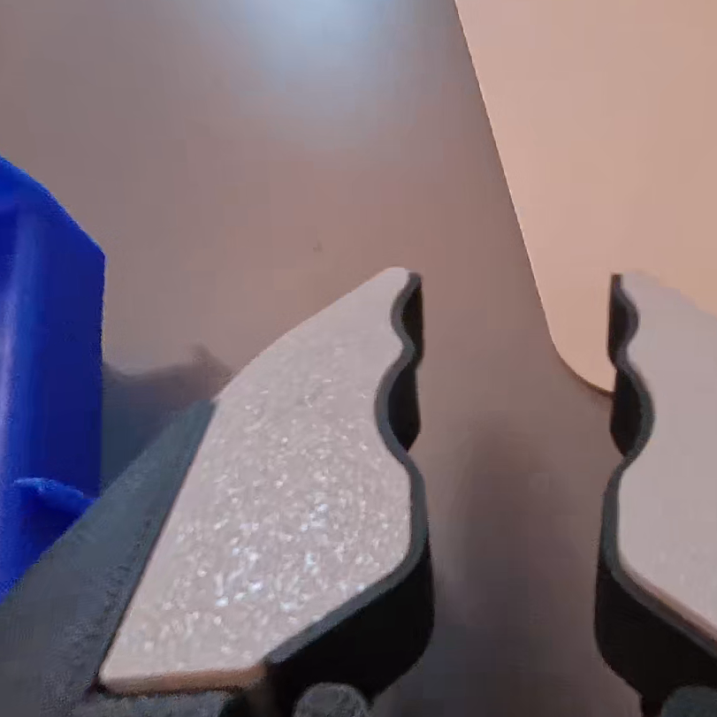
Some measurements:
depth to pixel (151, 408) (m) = 0.193
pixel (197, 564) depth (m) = 0.079
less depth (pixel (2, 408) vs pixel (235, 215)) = pixel (2, 408)
